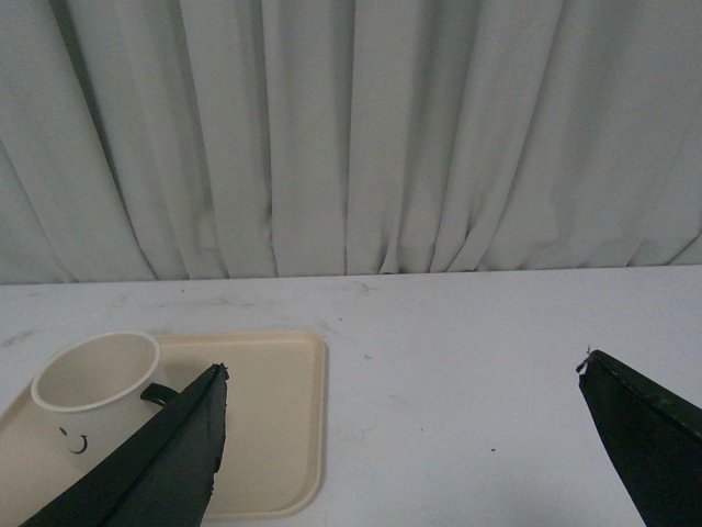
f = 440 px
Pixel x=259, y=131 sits 49.4 centimeters from the camera.
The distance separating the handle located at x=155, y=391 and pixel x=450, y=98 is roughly 42.5 centimeters.
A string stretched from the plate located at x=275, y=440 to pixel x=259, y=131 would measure 32.9 centimeters.
